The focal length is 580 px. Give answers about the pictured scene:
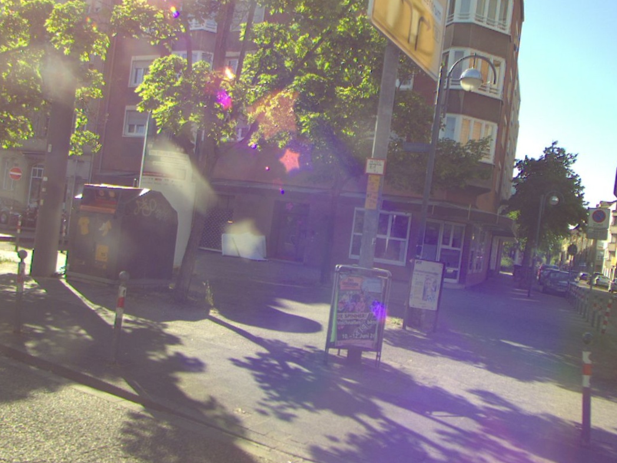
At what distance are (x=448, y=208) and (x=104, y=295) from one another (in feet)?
54.5

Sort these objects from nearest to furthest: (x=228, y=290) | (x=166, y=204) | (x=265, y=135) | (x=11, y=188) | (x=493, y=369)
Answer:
(x=493, y=369) → (x=166, y=204) → (x=228, y=290) → (x=265, y=135) → (x=11, y=188)

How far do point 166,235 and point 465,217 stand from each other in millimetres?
15059

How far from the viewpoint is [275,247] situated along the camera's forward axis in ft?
93.5

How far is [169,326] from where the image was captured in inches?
322

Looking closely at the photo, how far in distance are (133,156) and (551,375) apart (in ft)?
91.2

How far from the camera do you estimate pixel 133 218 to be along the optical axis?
410 inches

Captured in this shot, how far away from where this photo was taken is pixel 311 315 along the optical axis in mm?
10828

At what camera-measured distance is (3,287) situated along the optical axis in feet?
31.7

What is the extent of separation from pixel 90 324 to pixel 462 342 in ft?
20.4

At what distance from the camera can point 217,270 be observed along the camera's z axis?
18026 mm

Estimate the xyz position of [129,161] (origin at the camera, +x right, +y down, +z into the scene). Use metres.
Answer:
(-9.93, -3.72, 32.28)

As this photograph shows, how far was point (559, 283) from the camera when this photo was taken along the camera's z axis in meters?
33.3

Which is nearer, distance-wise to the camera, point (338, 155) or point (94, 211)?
point (94, 211)

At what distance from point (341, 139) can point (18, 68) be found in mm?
7449

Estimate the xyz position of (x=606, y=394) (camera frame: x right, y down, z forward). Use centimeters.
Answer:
(391, 207, 759)

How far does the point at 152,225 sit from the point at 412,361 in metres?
5.55

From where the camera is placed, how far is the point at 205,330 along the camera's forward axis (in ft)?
26.7

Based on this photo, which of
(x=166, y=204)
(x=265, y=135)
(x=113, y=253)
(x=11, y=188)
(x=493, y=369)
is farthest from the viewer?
(x=11, y=188)

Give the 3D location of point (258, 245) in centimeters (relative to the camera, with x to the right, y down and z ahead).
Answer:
(-239, 67, 2732)

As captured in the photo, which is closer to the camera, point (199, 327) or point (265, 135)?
point (199, 327)

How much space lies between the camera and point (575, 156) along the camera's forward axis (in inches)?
1539

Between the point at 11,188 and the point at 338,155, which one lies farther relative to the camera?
the point at 11,188
